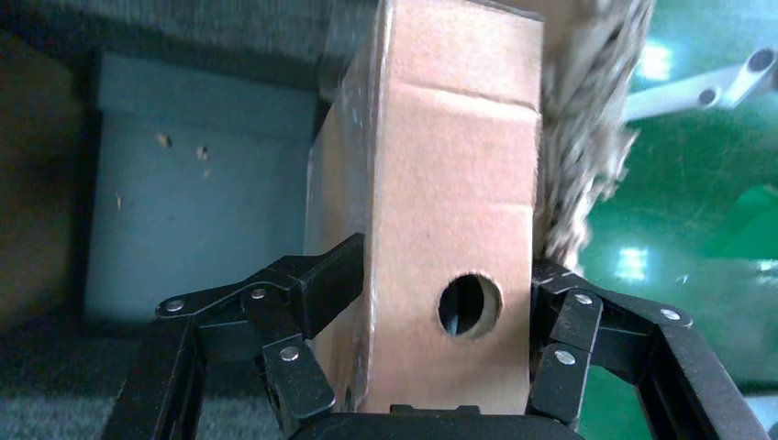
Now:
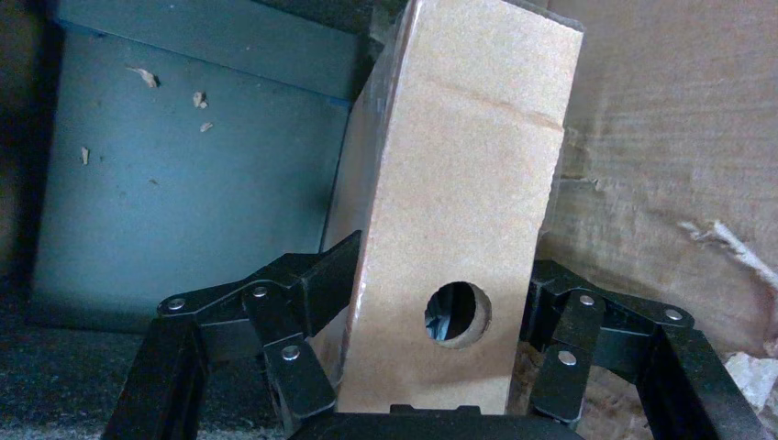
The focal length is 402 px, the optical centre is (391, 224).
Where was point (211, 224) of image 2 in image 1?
[217, 248]
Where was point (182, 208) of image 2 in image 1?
[194, 237]
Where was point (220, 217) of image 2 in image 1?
[224, 242]
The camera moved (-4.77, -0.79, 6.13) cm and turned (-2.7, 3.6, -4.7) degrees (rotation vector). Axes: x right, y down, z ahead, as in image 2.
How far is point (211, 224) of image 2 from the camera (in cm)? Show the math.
In image 1: (217, 248)
Lens distortion: small
Without the rotation = (217, 248) rotated by (2.7, -3.6, 4.7) degrees = (186, 214)
Parallax in x = 186 - 211 = -25 px
Pixels from centre = 186 - 391 = -205 px
Depth = (focal length · move right - pixels from centre · move ahead) / parallax = (402 · (-4.77) - (-205) · 6.13) / (-25) = (-1917.54 - (-1256.65)) / (-25) = -660.89 / (-25) = 26.4 cm
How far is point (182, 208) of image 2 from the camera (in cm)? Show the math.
In image 1: (194, 237)
Lens distortion: small
Without the rotation = (194, 237) rotated by (2.7, -3.6, 4.7) degrees = (162, 200)
Parallax in x = 162 - 182 = -20 px
Pixels from centre = 162 - 391 = -229 px
Depth = (focal length · move right - pixels from centre · move ahead) / parallax = (402 · (-4.77) - (-229) · 6.13) / (-20) = (-1917.54 - (-1403.77)) / (-20) = -513.77 / (-20) = 25.7 cm
